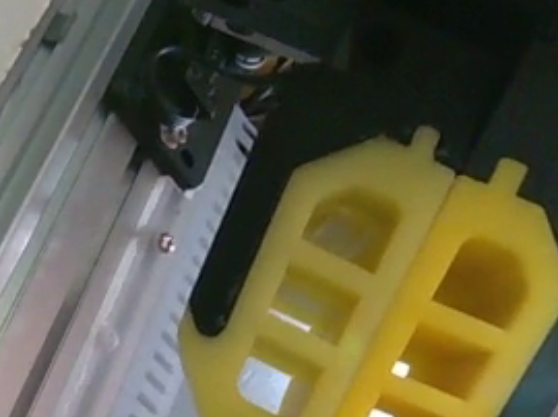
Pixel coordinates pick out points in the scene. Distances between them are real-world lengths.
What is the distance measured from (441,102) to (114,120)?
0.853ft

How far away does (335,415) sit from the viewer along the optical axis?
0.367ft

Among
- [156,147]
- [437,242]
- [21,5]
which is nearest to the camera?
[437,242]

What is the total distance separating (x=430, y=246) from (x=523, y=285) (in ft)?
0.04

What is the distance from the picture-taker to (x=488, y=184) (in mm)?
111

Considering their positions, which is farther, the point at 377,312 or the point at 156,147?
the point at 156,147

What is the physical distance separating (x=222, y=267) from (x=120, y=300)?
249 millimetres

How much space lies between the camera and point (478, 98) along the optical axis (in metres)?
0.12

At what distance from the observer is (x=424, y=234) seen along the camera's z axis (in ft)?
0.36

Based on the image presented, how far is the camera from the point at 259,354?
0.375 ft

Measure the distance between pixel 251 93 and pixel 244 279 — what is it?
34.5 cm

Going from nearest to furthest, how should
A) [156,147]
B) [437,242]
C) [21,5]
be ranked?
[437,242]
[21,5]
[156,147]

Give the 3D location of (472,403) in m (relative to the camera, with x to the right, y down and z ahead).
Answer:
(0.026, 0.026, 0.112)

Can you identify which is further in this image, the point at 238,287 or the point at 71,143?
the point at 71,143

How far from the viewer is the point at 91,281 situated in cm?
33.5

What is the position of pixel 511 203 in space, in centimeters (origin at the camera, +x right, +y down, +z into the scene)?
(2.9, 0.0, 11.1)

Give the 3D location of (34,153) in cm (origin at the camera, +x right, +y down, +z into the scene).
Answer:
(-9.5, -2.2, 31.0)

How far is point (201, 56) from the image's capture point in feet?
1.28

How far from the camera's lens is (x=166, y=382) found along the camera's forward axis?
14.84 inches

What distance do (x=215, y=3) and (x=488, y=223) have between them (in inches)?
2.18

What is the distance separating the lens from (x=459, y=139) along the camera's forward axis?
114 mm

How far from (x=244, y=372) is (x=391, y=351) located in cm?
2.1
